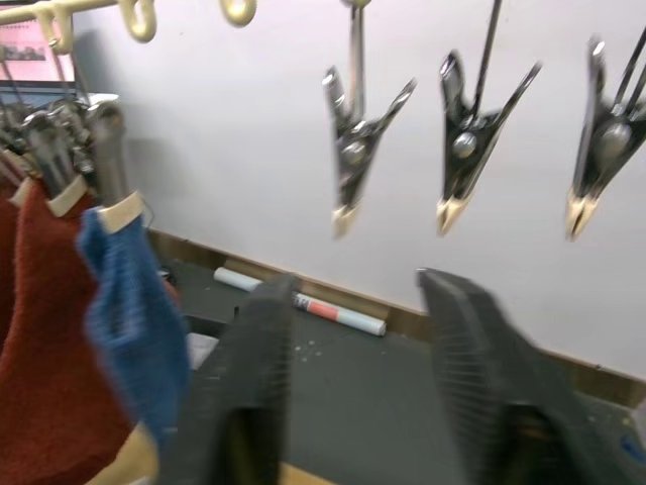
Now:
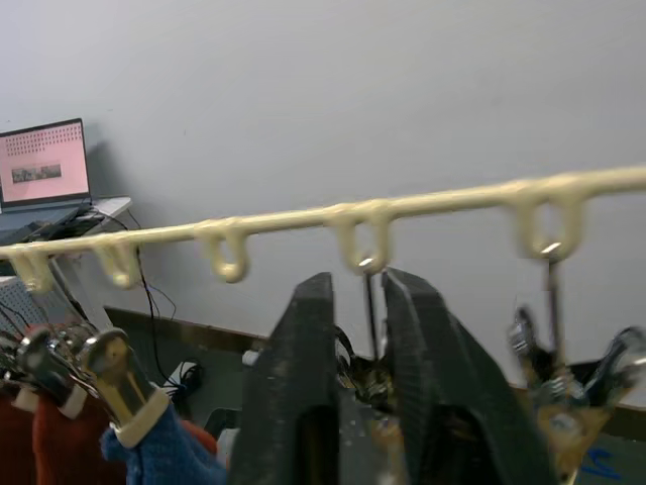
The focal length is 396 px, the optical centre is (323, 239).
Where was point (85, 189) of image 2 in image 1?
[70, 78]
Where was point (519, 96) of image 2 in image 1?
[522, 41]
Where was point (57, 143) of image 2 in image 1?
hidden
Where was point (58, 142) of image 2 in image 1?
hidden
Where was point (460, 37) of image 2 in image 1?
out of view
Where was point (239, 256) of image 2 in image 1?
moved
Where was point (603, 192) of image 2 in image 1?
moved
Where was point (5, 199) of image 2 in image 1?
out of view
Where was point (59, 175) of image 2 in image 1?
[43, 59]
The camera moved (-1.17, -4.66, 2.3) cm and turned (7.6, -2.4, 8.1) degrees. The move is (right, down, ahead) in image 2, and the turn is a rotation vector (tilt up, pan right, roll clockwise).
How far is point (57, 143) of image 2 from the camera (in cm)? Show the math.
Same point in image 1: hidden, so can't triangulate
Depth ≈ 105.6 cm
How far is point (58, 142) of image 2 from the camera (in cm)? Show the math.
Same point in image 1: hidden, so can't triangulate
Depth ≈ 105.6 cm
